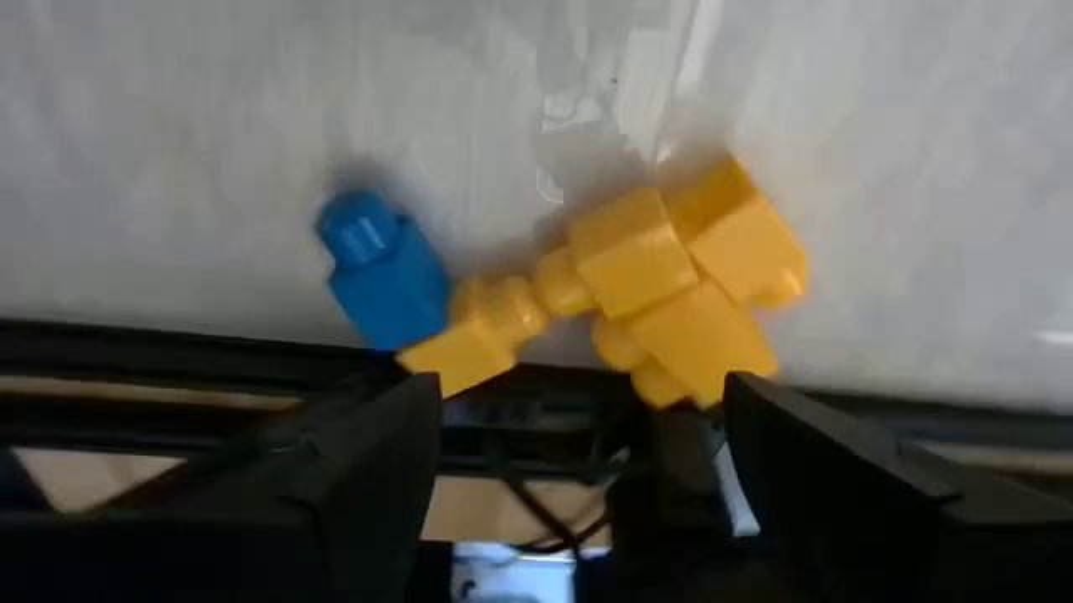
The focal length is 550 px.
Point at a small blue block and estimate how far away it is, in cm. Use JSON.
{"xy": [389, 283], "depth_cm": 20.8}
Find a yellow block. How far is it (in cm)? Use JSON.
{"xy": [627, 252], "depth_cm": 20.1}
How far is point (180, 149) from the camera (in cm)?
20.1
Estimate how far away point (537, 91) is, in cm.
19.0
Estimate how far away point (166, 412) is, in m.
0.282
